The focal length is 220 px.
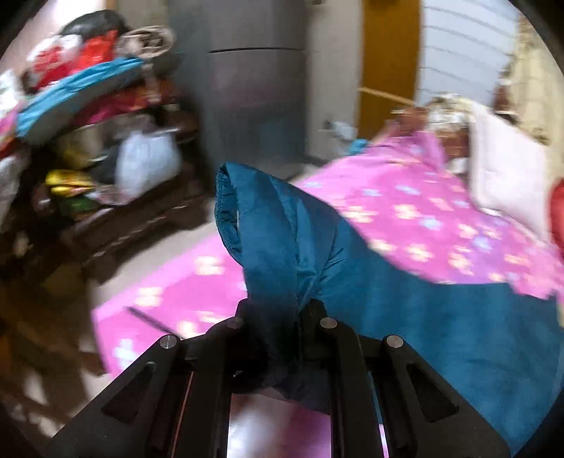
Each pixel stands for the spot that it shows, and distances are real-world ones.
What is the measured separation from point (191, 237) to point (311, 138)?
108.7cm

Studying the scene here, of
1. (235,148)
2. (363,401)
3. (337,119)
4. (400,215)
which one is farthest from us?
(337,119)

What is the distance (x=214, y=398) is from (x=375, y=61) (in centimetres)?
130.0

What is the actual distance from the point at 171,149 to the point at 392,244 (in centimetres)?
79.7

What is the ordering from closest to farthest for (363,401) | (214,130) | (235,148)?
(363,401), (214,130), (235,148)

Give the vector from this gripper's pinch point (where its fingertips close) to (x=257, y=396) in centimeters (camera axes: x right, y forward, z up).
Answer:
(-2.2, 4.0, -13.1)

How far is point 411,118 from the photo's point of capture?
594 mm

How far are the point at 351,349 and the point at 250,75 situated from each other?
94.4 centimetres

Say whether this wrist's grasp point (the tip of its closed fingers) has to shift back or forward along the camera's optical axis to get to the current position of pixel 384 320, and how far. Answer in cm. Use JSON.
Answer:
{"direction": "forward", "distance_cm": 4.4}

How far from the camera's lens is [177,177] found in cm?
81.5

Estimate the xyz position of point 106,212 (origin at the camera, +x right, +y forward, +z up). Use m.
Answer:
(-0.662, 0.637, 0.071)

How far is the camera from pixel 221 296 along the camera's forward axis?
0.261m

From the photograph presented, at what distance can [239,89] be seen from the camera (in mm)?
722

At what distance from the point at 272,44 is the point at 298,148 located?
0.626 meters

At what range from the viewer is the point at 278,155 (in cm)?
111.2

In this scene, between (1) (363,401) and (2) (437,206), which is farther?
(2) (437,206)

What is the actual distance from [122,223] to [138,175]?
0.216 m

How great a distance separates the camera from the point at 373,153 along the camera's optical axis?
1.517ft

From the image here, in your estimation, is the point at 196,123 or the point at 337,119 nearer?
the point at 196,123

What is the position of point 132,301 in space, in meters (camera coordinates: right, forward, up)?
(-0.213, 0.251, -0.102)

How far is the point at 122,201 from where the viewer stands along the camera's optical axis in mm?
668

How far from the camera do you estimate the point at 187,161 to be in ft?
2.740

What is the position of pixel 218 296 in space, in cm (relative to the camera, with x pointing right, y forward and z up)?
(-7.8, 26.2, -8.3)

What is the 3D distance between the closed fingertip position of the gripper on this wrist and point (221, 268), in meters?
0.182

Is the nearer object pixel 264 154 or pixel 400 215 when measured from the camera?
pixel 400 215

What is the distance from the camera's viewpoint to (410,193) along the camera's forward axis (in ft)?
1.288

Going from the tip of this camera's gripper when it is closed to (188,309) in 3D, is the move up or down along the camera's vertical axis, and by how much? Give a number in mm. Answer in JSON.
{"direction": "down", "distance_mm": 65}
